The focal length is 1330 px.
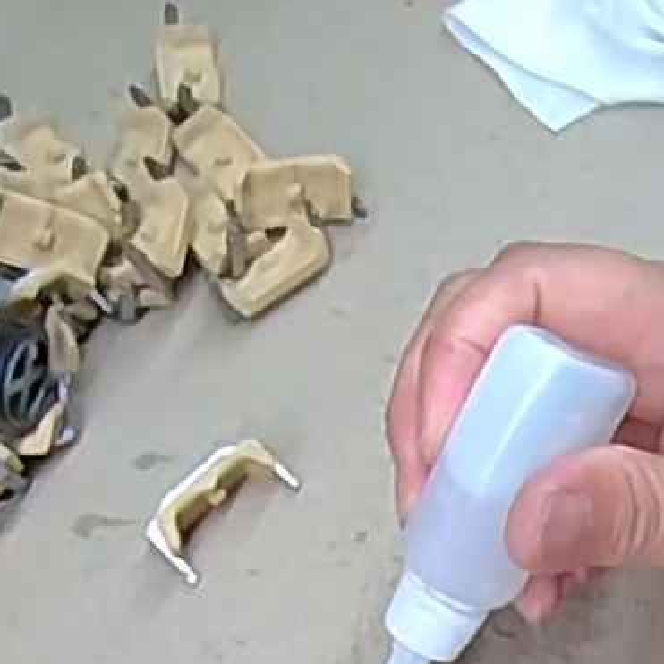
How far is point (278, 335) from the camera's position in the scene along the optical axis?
35.6 centimetres

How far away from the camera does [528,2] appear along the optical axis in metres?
0.40

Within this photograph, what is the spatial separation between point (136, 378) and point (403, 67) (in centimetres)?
12.6

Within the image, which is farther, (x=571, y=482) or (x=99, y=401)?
(x=99, y=401)

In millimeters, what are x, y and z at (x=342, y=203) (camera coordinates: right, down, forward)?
(3, -35, 367)

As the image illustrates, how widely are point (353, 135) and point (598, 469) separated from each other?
184 mm

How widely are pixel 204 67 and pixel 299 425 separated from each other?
0.12 meters

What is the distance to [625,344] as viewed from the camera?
0.23 m

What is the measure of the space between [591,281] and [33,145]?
21.3 cm

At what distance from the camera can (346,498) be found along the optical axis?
325mm

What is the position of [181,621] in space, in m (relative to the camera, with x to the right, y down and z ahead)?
(-0.035, 0.068, 0.316)

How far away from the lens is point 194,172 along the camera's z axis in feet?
1.27

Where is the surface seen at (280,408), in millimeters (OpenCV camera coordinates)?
(-13, 20, 344)

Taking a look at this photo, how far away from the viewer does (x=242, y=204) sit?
361 mm

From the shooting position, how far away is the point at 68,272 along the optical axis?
0.34 meters

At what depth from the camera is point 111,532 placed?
331mm

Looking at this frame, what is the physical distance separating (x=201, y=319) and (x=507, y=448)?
0.15 metres

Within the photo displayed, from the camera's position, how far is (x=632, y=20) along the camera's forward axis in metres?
0.38
